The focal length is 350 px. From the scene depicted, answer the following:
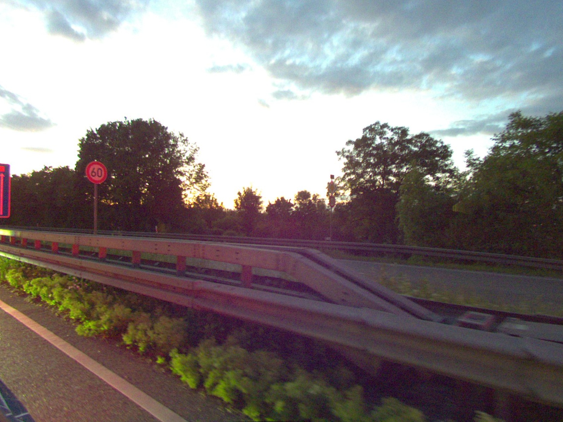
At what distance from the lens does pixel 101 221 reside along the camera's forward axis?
3922cm

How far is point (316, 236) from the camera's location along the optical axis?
33369mm

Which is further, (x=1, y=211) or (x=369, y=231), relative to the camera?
(x=369, y=231)

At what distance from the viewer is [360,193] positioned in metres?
32.3

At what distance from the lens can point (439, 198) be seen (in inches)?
716

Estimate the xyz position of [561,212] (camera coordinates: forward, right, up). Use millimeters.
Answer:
(14598, 11368, -81)

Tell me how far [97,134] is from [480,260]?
3677cm

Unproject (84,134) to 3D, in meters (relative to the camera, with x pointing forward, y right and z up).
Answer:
(36.11, -20.55, 7.72)

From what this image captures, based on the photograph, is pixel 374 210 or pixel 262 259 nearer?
pixel 262 259

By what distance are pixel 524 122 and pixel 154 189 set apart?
88.7ft

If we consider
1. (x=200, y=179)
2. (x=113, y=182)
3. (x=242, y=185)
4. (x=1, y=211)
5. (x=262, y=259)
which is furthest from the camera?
(x=242, y=185)

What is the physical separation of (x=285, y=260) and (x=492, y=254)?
922 cm

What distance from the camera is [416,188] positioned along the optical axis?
1928cm

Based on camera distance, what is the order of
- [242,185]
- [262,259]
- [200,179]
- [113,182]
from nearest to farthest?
[262,259] → [113,182] → [200,179] → [242,185]

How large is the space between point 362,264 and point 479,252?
580 cm

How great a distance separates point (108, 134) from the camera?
125 ft

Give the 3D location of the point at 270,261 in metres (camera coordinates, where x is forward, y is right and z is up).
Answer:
(15.09, -0.50, -2.09)

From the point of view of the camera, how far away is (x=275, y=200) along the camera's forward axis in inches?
3048

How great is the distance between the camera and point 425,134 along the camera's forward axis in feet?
108

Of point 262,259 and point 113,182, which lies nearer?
point 262,259

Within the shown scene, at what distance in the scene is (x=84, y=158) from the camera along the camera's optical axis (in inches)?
1451

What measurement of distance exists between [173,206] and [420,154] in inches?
944

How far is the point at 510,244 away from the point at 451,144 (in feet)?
58.1
